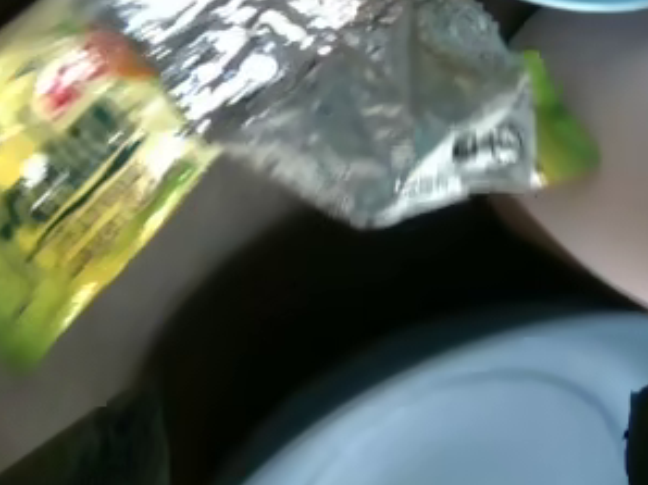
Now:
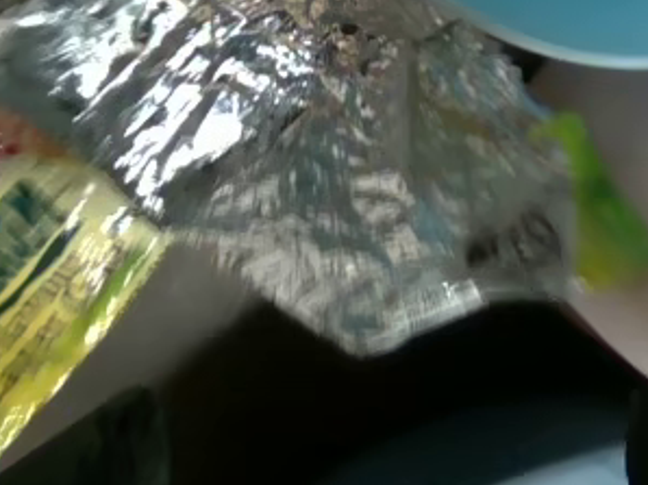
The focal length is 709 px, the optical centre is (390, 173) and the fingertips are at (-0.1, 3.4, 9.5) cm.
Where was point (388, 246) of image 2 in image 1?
[392, 155]
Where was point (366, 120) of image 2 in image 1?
[376, 63]
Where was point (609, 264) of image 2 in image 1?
[561, 165]
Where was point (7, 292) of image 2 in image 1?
[82, 191]
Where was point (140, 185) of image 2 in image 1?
[192, 110]
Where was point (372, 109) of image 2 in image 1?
[381, 55]
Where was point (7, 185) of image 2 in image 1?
[90, 101]
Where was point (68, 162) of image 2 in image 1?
[139, 85]
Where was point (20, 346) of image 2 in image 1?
[89, 237]
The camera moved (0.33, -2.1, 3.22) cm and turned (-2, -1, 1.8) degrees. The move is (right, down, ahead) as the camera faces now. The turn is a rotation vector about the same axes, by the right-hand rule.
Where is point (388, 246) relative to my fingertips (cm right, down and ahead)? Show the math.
Match in image 1: (392, 155)
Lens distortion: small
Without the rotation = (392, 155) rotated by (2, 1, -1.8) degrees = (403, 130)
Parallax in y = 130 - 246 = -116 px
Pixels from centre = 130 - 173 = -43 px
Depth = (focal length * move down - pixels from centre * move ahead) / parallax = (709 * (-2.1) - (-43) * 3.22) / (-116) = (-1488.9 - (-138.46)) / (-116) = -1350.44 / (-116) = 11.6 cm
Right of the camera = (x - centre x) * depth / focal length = (388 - 390) * 11.6 / 709 = 0.0 cm
Down from the camera = (y - centre y) * depth / focal length = (246 - 173) * 11.6 / 709 = 1.2 cm
Offset = (right, down, depth) - fingertips = (0.0, 1.2, 11.6) - (-0.1, 3.4, 9.5) = (0.1, -2.2, 2.1) cm
Between the fingers? no
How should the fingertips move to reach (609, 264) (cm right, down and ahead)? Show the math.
Match in image 1: (561, 165)
Lens distortion: small
Without the rotation = (561, 165) rotated by (2, 1, -1.8) degrees = (574, 135)
Parallax in y = 135 - 264 = -129 px
Pixels from centre = 135 - 173 = -38 px
Depth = (focal length * move down - pixels from centre * move ahead) / parallax = (709 * (-2.1) - (-38) * 3.22) / (-129) = (-1488.9 - (-122.36)) / (-129) = -1366.54 / (-129) = 10.6 cm
Right of the camera = (x - centre x) * depth / focal length = (609 - 390) * 10.6 / 709 = 3.3 cm
Down from the camera = (y - centre y) * depth / focal length = (264 - 173) * 10.6 / 709 = 1.4 cm
Offset = (right, down, depth) - fingertips = (3.3, 1.4, 10.6) - (-0.1, 3.4, 9.5) = (3.4, -2.0, 1.1) cm
Between the fingers? no
